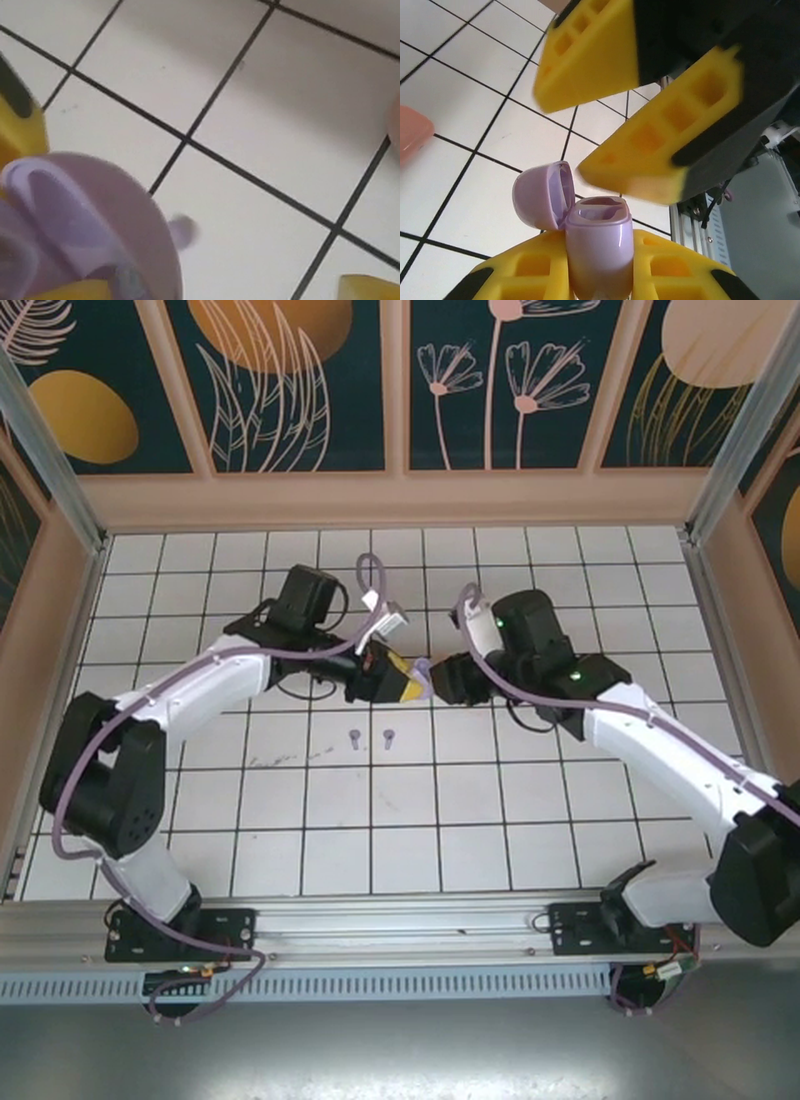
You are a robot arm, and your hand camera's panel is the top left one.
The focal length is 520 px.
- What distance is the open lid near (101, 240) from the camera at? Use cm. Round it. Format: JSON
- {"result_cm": 9}
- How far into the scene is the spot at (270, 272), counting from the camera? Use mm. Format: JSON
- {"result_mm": 273}
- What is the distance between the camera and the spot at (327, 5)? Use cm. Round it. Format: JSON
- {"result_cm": 31}
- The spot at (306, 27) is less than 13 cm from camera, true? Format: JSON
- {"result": false}
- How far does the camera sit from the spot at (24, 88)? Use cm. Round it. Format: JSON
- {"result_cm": 11}
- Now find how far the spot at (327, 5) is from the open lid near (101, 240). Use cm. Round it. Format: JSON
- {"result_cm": 25}
